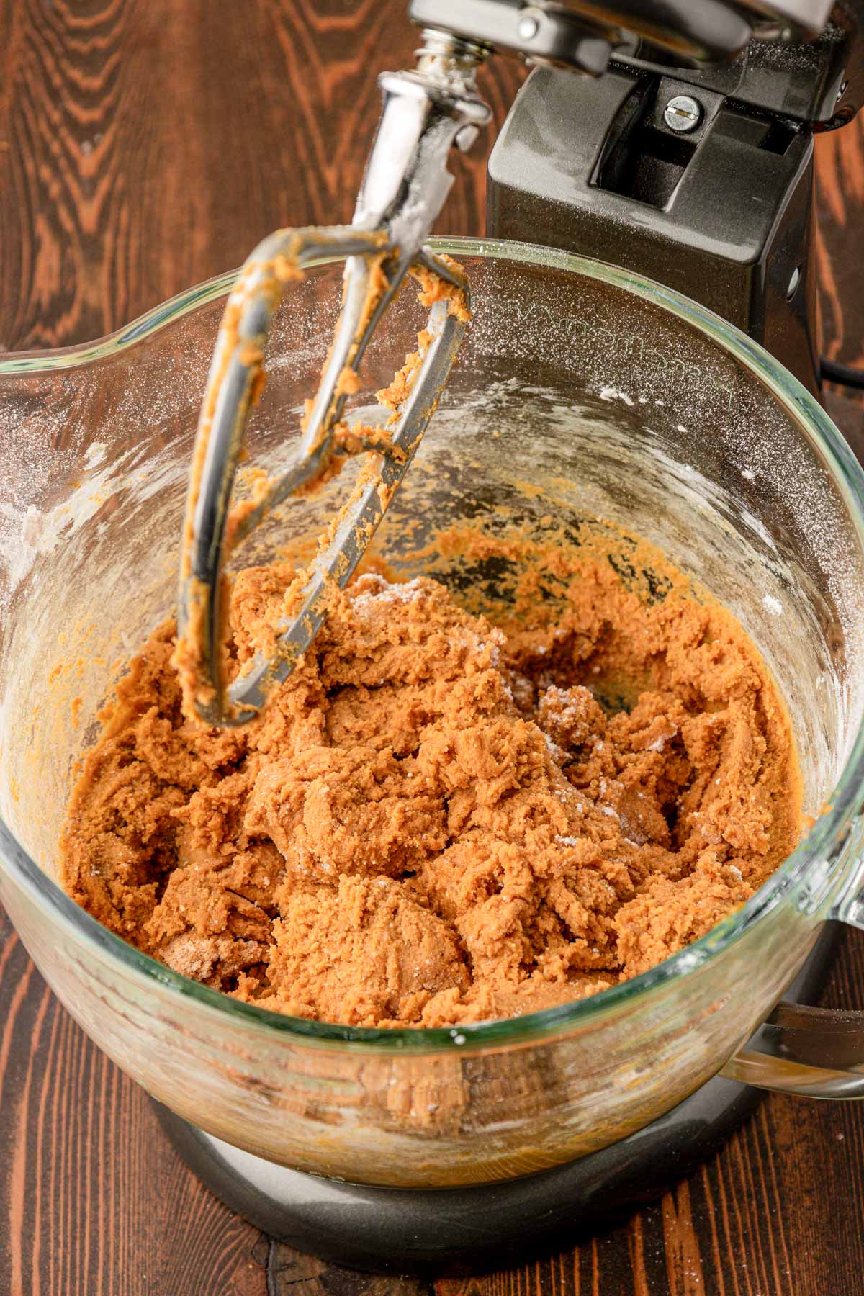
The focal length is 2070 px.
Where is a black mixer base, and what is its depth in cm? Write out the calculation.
Position in the image: (477, 1209)
Edges: (233, 1209), (752, 1111)
Span in the image = sqrt((752 - 233)^2 + (1209 - 1111)^2) = 528 px
True span: about 14.5 cm
Depth = focal length * true span / span in the image = 2070 * 14.5 / 528 = 56.8 cm
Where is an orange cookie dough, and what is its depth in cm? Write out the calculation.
Position in the image: (441, 803)
Edges: (63, 849), (793, 756)
Span in the image = sqrt((793 - 63)^2 + (849 - 756)^2) = 736 px
True span: about 19.8 cm
Depth = focal length * true span / span in the image = 2070 * 19.8 / 736 = 55.7 cm
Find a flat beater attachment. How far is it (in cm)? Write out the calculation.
Position in the image: (311, 455)
Edges: (202, 719), (374, 233)
Span in the image = sqrt((374 - 202)^2 + (719 - 233)^2) = 516 px
True span: about 11.6 cm
Depth = focal length * true span / span in the image = 2070 * 11.6 / 516 = 46.5 cm
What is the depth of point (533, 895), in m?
0.528
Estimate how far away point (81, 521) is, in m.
0.587
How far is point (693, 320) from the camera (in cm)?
56.9
